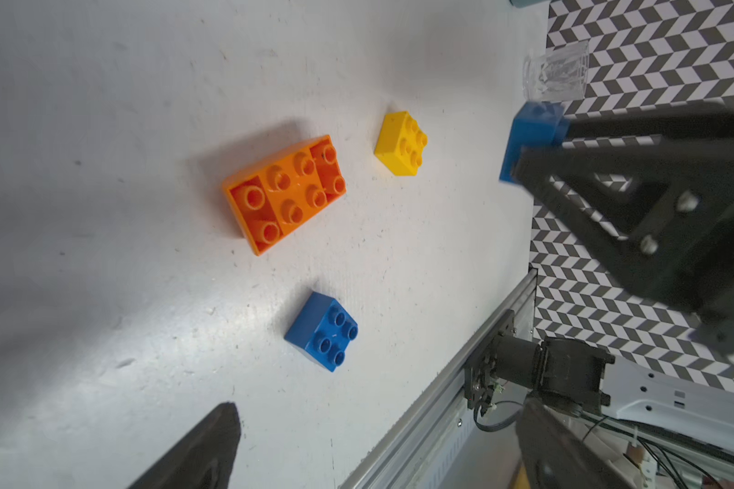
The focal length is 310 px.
width across the small yellow square (cm): 3.7
dist the blue connector at pixel <539, 129> to the small yellow square at pixel <401, 144> (cm): 8.8
the small yellow square or the orange oblong brick at pixel <276, 194> farther away: small yellow square
the blue connector at pixel <539, 129> camera range (cm): 15.3
the small blue brick at pixel <322, 331> - width (cm): 3.7
the small blue brick at pixel <322, 331> depth (cm): 18.2
